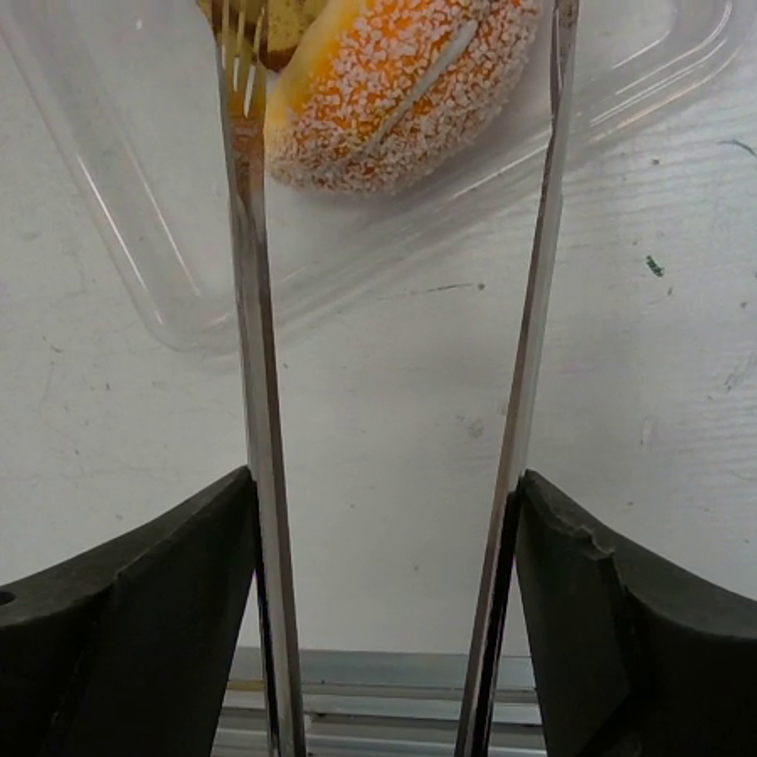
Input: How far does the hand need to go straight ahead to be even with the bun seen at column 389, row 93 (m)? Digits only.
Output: 0.107
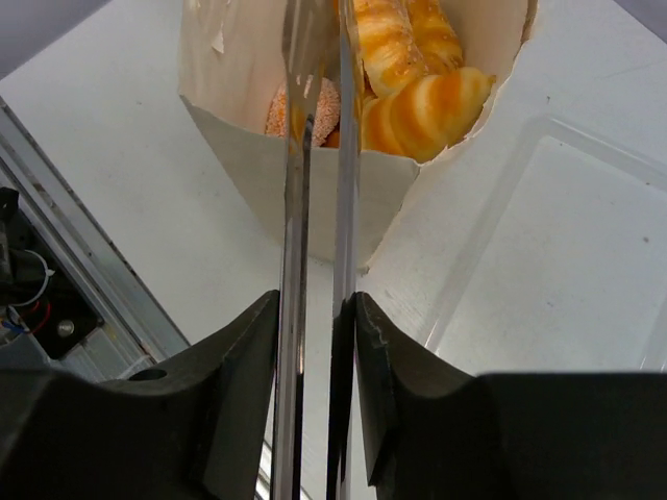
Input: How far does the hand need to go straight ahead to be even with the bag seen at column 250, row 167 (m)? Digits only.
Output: 0.120
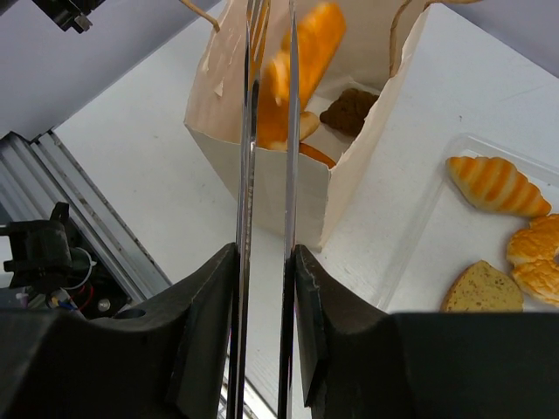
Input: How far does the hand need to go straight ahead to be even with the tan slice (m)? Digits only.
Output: 0.133
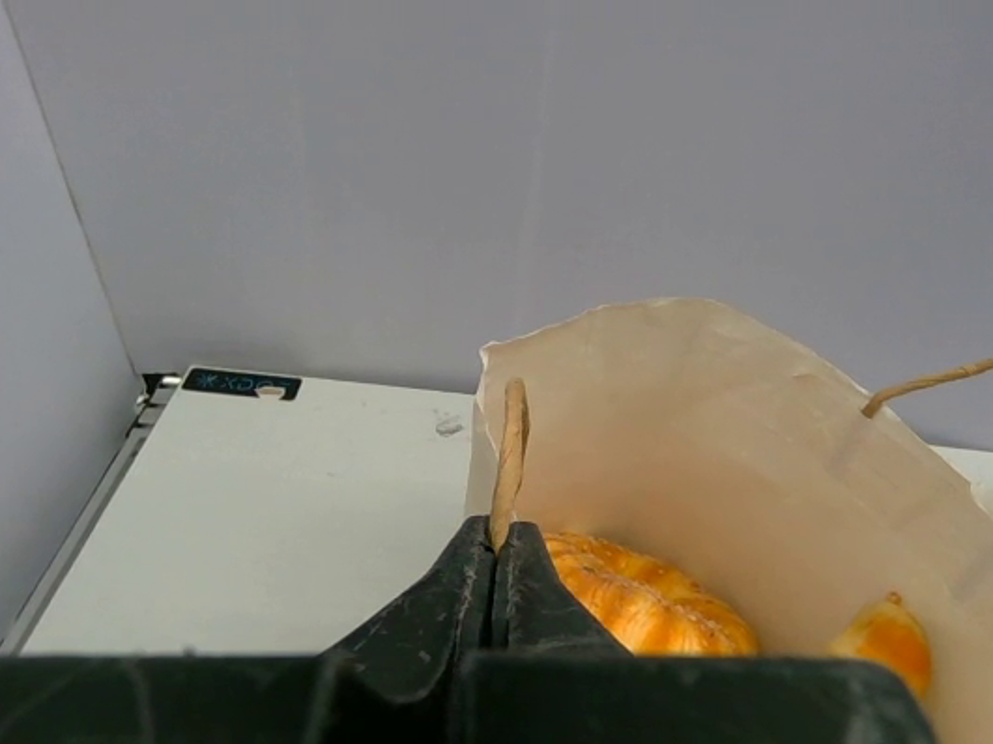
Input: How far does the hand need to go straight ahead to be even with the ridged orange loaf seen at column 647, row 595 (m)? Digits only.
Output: 0.092
